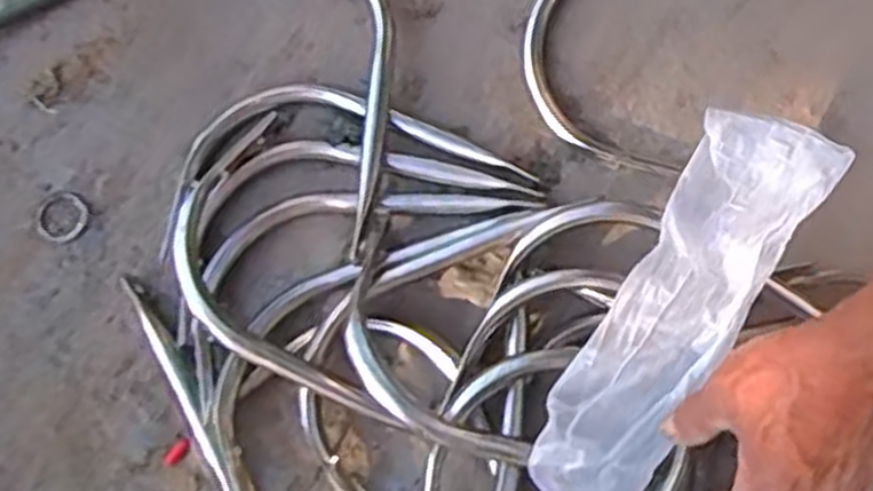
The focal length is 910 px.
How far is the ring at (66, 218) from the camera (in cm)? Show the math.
Opposite edges: (34, 217), (92, 217)
Actual span ~ 3.9 cm
Span in the image = 92 - 34 = 58 px
Distance from the camera = focal length * actual span / span in the image = 910 * 3.9 / 58 = 61.2 cm
